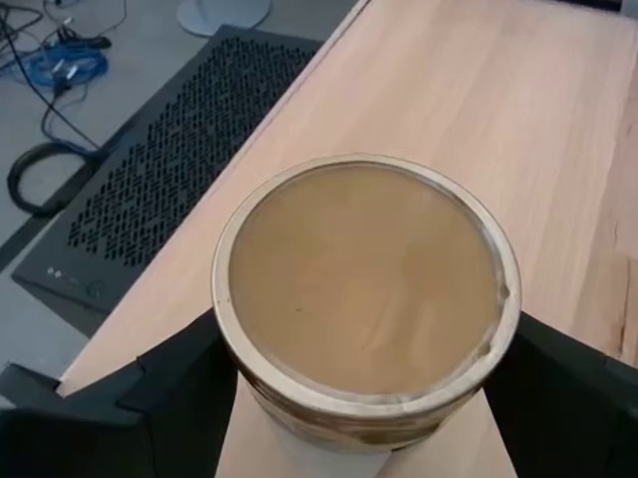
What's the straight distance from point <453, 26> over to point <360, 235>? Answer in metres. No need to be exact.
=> about 0.30 m
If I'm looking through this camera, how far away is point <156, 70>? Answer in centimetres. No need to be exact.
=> about 176 cm
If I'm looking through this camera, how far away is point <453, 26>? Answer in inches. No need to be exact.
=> about 13 in
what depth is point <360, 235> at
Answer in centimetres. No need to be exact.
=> about 10 cm
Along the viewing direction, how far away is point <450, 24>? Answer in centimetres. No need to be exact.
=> about 34 cm
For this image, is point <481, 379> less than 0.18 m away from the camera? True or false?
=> true
